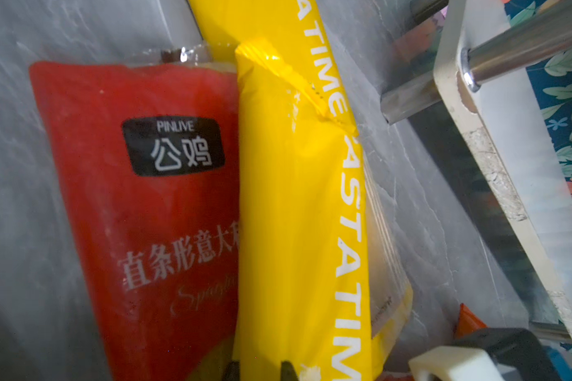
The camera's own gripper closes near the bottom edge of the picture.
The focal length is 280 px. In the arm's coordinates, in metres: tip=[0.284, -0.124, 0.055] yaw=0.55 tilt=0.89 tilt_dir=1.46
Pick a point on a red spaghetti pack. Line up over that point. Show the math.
Red spaghetti pack: pixel (145, 225)
Going straight down, the gripper lands at: (204, 347)
Offset right in the picture ≈ -0.040 m
Offset up in the picture ≈ 0.047 m
Picture right, in the arm's axes = (cos(yaw), sin(yaw)) = (cos(0.55), sin(0.55)) = (0.853, 0.523)
Picture up, in the arm's axes = (-sin(yaw), cos(yaw)) = (-0.523, 0.853)
Move = offset right · picture right + offset up · picture up = -0.040 · (0.853, 0.523) + 0.047 · (-0.523, 0.853) = (-0.059, 0.019) m
New position = tip + move = (0.284, -0.124) + (-0.059, 0.019) = (0.225, -0.105) m
Length of the move = √((-0.059)² + 0.019²) = 0.062 m
Lined up to begin with (within 0.02 m)? 0.062 ≥ 0.02, so no
